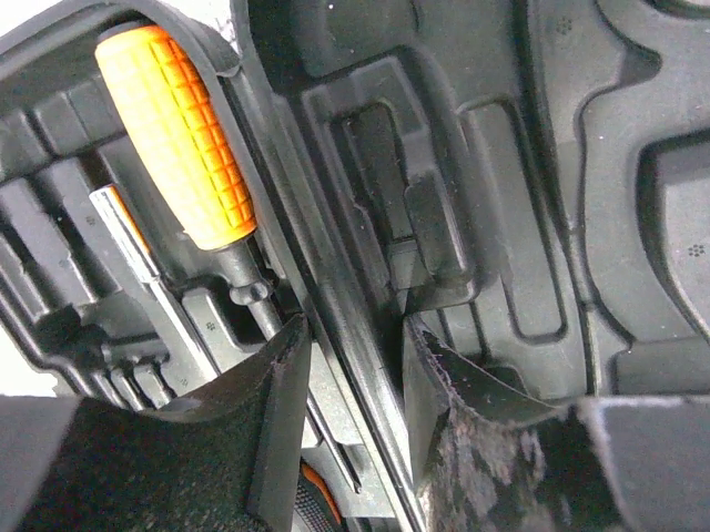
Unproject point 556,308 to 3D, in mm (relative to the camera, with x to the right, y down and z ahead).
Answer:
(61, 12, 135)

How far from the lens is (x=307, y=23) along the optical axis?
0.402 feet

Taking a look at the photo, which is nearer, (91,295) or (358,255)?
(358,255)

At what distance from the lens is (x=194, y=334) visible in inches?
6.41

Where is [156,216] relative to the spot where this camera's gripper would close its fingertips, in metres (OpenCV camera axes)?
(-0.072, -0.038, 0.006)

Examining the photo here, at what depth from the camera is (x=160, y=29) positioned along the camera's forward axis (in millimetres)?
120

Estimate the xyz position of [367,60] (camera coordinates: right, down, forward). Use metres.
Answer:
(0.003, -0.060, 0.123)

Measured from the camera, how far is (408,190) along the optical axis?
0.13 meters

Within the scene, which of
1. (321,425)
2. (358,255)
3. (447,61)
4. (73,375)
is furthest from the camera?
(73,375)

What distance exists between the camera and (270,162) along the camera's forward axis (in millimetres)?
130

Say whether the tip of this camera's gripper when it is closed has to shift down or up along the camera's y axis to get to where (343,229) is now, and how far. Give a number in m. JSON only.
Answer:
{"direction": "up", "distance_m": 0.031}

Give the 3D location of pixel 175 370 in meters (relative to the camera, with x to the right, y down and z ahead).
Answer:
(-0.074, 0.040, 0.175)

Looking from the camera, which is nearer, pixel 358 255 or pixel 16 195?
pixel 358 255

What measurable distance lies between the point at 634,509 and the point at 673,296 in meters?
0.12

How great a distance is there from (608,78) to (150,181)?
0.468ft

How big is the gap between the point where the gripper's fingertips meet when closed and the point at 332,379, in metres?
0.02

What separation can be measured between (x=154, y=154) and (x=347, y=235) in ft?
0.20

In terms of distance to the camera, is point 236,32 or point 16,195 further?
point 16,195

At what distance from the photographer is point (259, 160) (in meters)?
0.13

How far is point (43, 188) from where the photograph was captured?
0.543ft

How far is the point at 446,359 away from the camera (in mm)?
101

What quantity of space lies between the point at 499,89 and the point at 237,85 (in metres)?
0.07

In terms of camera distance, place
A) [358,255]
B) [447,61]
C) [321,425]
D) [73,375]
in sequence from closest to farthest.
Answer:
[447,61], [358,255], [321,425], [73,375]

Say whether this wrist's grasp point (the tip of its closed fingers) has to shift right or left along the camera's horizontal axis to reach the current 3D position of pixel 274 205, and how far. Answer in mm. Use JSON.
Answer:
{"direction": "left", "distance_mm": 25}

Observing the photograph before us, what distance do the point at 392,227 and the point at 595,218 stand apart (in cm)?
5.9

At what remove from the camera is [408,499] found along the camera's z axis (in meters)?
0.17

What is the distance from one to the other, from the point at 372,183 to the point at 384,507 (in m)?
0.13
